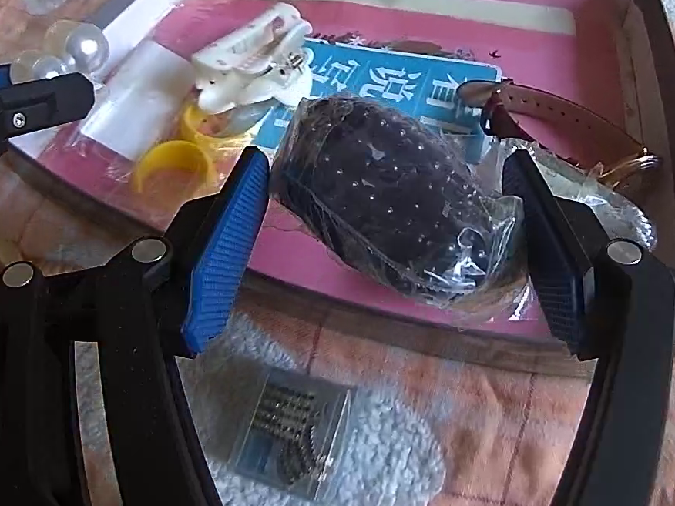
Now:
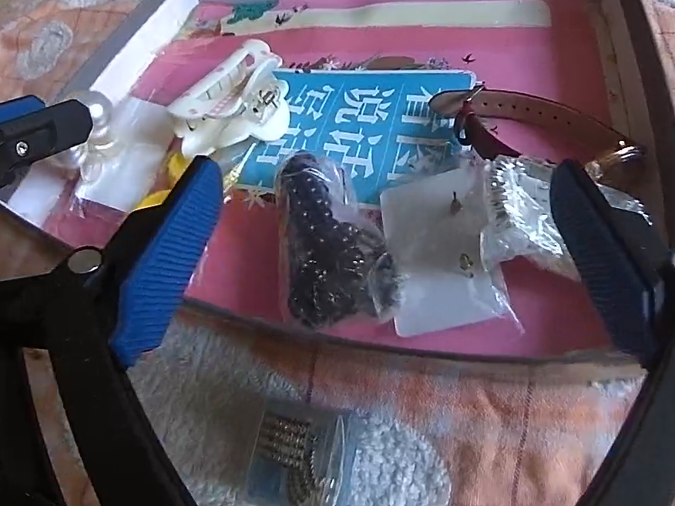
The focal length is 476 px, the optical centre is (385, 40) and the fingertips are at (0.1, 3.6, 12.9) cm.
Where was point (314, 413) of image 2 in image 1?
[316, 387]
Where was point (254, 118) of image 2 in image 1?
[279, 80]
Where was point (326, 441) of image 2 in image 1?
[331, 417]
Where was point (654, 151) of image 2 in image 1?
[670, 167]
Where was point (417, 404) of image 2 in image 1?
[420, 386]
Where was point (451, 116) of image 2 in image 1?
[478, 105]
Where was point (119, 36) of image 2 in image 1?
out of view
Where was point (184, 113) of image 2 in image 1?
[211, 63]
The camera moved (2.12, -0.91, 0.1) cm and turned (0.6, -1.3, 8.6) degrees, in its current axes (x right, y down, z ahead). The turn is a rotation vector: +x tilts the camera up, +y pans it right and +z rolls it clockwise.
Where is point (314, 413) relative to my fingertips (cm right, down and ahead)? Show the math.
Same point in image 1: (316, 387)
Lens distortion: too large to triangulate
Depth: about 11.5 cm
Right of the camera: about -2.3 cm
Down from the camera: about 11.9 cm
From the fingertips = (right, down, depth) - fingertips = (-2.3, 11.9, 11.5) - (0.1, 3.6, 12.9) = (-2.4, 8.3, -1.4) cm
If I closed now, would that point be between the fingertips? no
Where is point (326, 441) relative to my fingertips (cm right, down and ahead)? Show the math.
Same point in image 1: (331, 417)
Lens distortion: too large to triangulate
Depth: about 10.6 cm
Right of the camera: about -1.8 cm
Down from the camera: about 12.4 cm
From the fingertips = (right, down, depth) - fingertips = (-1.8, 12.4, 10.6) - (0.1, 3.6, 12.9) = (-1.9, 8.8, -2.3) cm
If I closed now, would that point be between the fingertips? no
